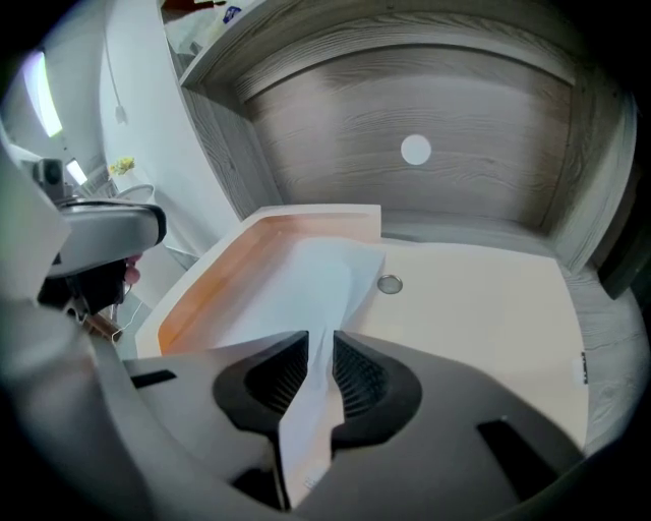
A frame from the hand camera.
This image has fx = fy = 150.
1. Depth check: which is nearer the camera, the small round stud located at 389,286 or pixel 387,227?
The small round stud located at 389,286 is in front.
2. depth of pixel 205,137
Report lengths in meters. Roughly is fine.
Looks like 0.18 meters.
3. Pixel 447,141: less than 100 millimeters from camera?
No
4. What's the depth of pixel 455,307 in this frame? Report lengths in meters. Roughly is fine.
0.13 meters, roughly.
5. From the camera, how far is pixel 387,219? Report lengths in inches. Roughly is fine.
11 inches.
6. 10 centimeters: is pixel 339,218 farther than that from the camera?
Yes
